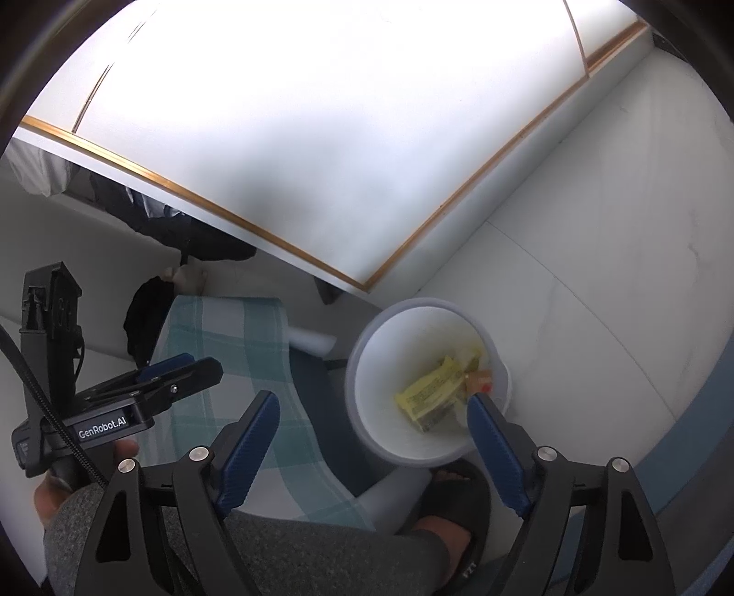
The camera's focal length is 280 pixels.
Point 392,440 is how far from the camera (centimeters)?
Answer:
33.3
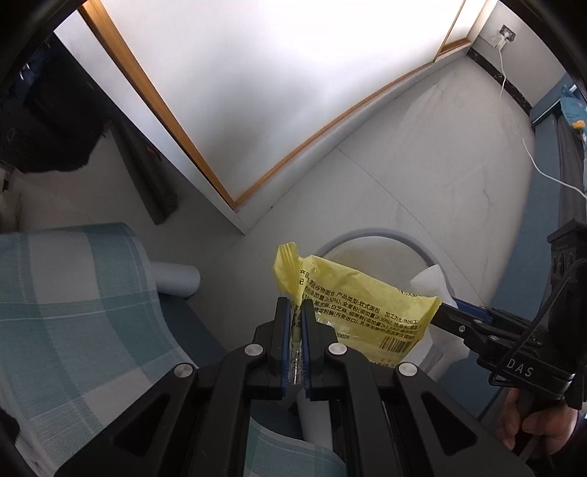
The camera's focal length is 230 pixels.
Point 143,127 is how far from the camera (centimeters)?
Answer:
11.3
